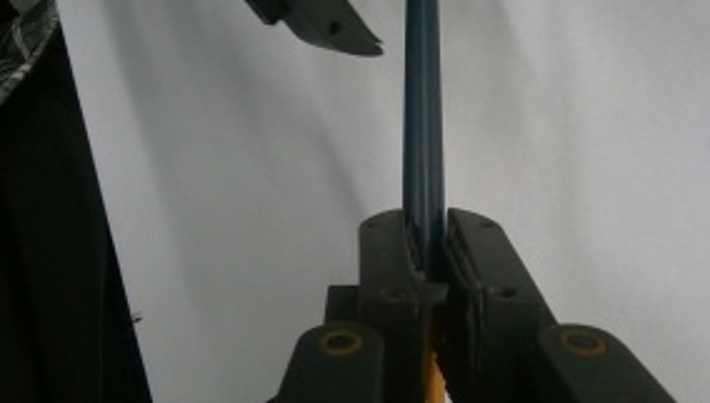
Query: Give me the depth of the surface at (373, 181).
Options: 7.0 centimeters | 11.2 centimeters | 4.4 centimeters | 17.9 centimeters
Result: 17.9 centimeters
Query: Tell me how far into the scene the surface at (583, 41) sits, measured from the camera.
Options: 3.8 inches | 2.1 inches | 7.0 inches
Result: 7.0 inches
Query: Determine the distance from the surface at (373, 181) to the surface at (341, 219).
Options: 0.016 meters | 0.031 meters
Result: 0.016 meters
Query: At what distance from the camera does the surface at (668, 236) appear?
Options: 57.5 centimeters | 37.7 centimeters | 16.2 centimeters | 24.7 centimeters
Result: 16.2 centimeters
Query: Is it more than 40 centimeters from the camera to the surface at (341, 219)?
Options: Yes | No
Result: No
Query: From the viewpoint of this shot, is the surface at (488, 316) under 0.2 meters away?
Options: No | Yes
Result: Yes
